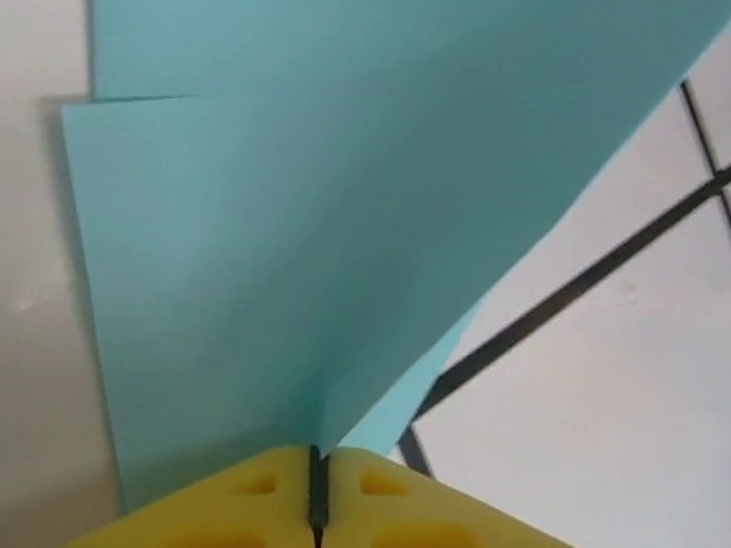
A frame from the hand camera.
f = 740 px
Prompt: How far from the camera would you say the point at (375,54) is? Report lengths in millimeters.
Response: 119 mm

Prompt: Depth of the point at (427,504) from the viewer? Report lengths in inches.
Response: 3.1 in

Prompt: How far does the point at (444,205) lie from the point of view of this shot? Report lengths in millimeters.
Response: 125 mm

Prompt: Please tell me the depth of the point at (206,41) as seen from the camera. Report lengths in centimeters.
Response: 10.1 cm

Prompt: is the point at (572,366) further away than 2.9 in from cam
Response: yes

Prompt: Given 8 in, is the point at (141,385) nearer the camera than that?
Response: yes

